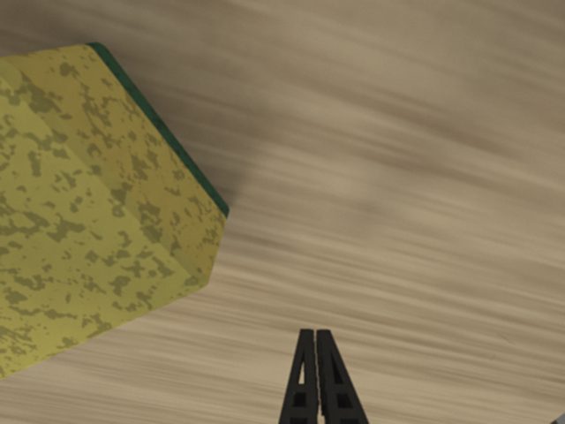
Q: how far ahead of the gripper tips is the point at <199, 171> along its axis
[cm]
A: 2.7 centimeters.
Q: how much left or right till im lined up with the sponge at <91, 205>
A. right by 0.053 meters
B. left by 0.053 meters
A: B
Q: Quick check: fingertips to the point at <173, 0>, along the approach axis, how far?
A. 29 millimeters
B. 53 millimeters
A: A
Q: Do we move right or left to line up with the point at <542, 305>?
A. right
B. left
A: A
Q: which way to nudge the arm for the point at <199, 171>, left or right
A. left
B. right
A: A
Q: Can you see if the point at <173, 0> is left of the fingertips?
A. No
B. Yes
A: B
